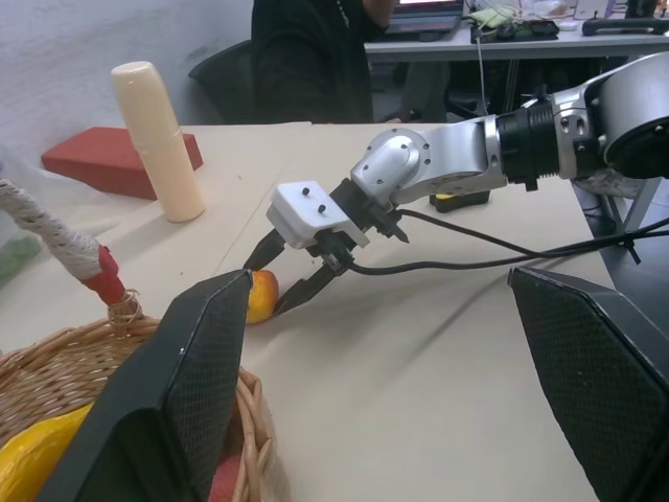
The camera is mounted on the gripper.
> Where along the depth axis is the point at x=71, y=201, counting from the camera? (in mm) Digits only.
573
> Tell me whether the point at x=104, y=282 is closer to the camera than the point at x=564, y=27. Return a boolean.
true
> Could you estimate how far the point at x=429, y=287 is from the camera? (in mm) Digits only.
392
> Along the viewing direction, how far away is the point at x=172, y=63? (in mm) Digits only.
937
